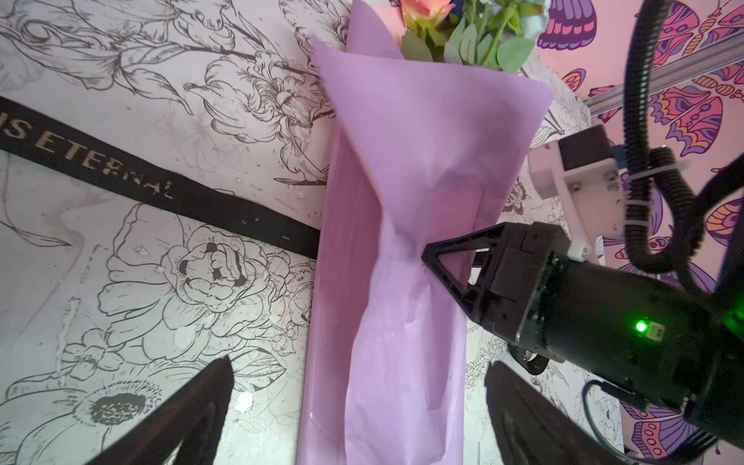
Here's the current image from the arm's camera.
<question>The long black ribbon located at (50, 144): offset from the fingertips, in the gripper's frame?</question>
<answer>left 166 millimeters, up 62 millimeters, forward 87 millimeters</answer>
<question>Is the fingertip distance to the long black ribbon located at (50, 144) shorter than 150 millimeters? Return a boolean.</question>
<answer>false</answer>
